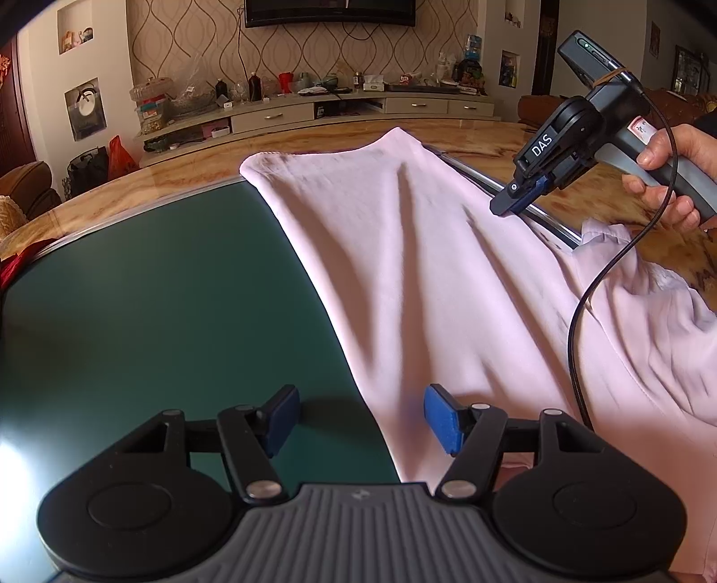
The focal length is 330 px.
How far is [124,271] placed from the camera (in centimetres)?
25.3

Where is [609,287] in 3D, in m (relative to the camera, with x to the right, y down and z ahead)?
(0.191, -0.020, 0.209)

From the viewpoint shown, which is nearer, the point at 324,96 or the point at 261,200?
the point at 261,200

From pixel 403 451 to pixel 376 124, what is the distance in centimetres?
69.5

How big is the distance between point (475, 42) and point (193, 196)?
263.0 cm

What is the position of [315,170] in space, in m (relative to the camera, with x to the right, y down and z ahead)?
(-0.060, -0.177, 0.385)

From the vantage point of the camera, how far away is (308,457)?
149 mm

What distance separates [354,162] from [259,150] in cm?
22.0

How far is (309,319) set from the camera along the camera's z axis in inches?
8.38

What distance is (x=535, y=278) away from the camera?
233 millimetres

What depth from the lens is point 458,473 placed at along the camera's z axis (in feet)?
0.215

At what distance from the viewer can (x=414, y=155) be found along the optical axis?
408 mm

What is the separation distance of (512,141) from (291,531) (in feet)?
2.636

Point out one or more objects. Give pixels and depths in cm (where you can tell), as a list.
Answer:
- cable [572,340]
- dark green mat [157,314]: 21.5 cm
- pale pink garment [426,287]: 22.6 cm

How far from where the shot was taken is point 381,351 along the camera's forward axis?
18.1 centimetres

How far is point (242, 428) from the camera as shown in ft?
0.276

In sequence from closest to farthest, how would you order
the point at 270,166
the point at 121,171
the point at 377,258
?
the point at 377,258, the point at 270,166, the point at 121,171

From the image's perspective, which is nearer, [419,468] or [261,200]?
[419,468]
